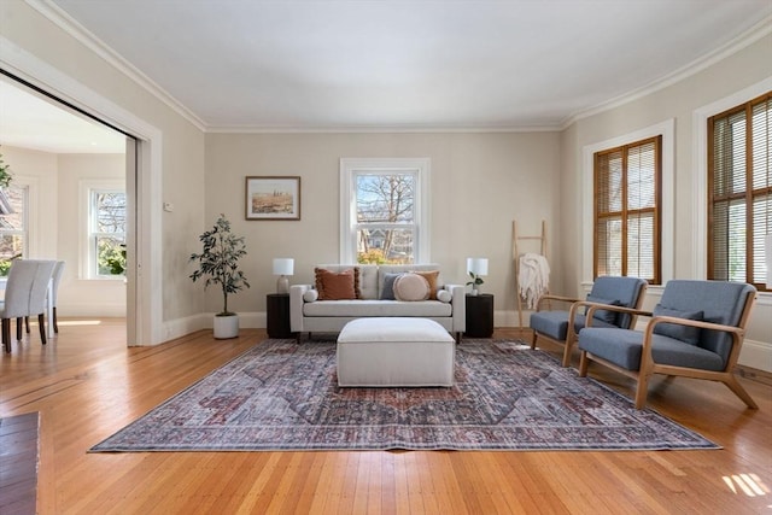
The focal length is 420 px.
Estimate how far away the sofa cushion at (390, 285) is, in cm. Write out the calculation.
Edges: (392, 273), (387, 300)
True span ≈ 34.7 cm
Span in pixels = √((392 - 387)² + (300 - 273)²) = 27 px
Depth = focal length × true span / span in pixels = 420 × 34.7 / 27 = 539.8 cm
